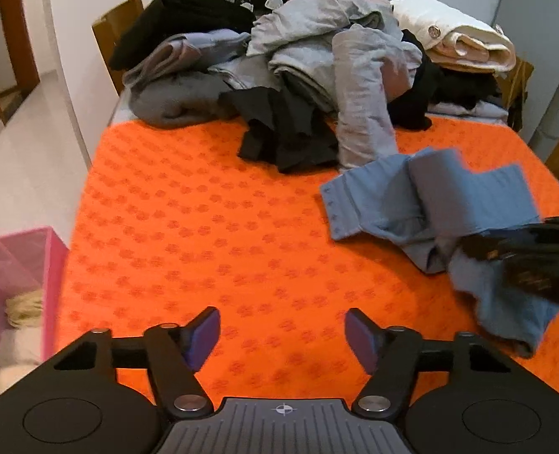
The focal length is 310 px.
Between the spot at pixel (121, 247) and the spot at pixel (447, 243), which is at greater depth? -> the spot at pixel (121, 247)
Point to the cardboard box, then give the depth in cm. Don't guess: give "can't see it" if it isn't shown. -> can't see it
